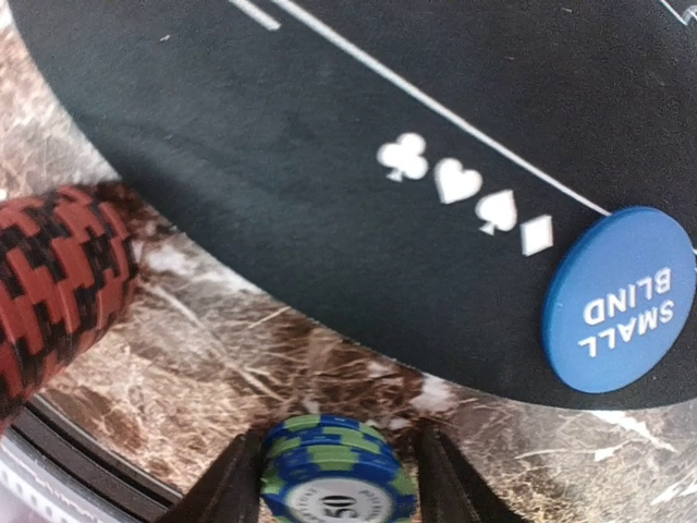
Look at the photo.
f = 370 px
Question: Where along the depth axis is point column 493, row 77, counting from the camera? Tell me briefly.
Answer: Roughly 0.061 metres from the viewpoint.

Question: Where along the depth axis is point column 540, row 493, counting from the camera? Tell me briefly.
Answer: Roughly 0.101 metres from the viewpoint.

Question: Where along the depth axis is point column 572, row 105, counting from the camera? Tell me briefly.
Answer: Roughly 0.061 metres from the viewpoint.

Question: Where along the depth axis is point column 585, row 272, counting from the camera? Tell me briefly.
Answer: Roughly 0.069 metres from the viewpoint.

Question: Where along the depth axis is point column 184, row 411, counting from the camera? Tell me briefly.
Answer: Roughly 0.096 metres from the viewpoint.

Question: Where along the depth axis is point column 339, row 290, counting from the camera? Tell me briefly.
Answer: Roughly 0.077 metres from the viewpoint.

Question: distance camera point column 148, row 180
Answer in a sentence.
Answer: That's 0.072 metres.

